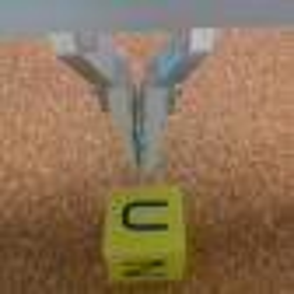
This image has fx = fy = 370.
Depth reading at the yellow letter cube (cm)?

Approximately 15.7 centimeters.

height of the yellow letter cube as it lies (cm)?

Approximately 4.3 centimeters.

